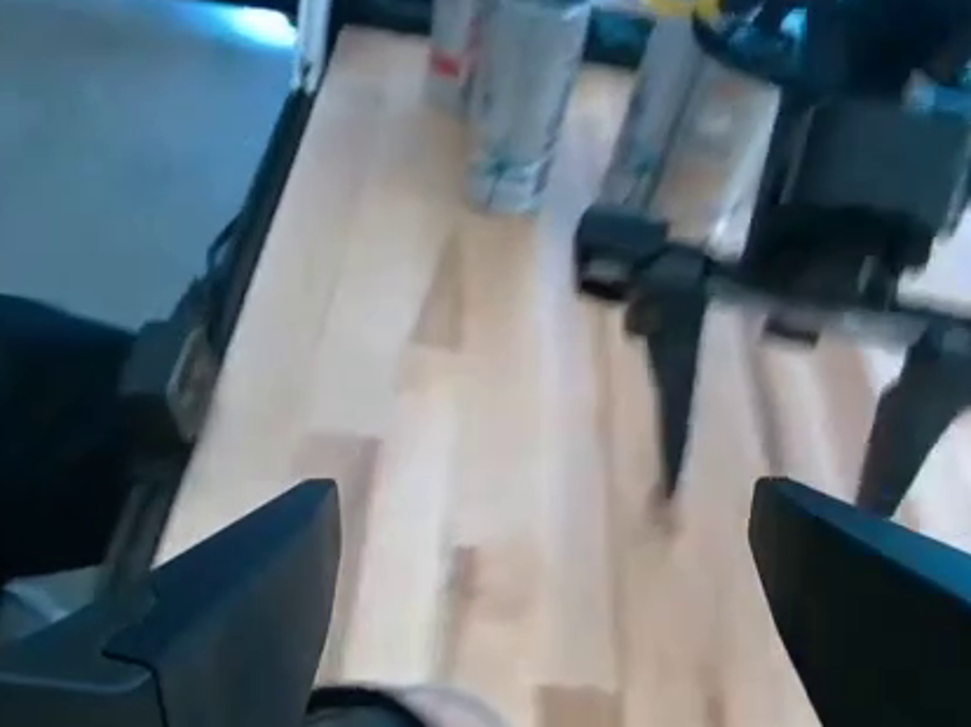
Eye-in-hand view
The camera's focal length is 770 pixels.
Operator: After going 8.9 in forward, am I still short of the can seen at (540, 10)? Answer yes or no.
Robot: Yes.
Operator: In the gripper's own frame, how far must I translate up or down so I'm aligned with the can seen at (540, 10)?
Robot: Up by 3.9 in.
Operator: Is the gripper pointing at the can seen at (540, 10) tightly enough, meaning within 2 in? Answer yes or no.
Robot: No.
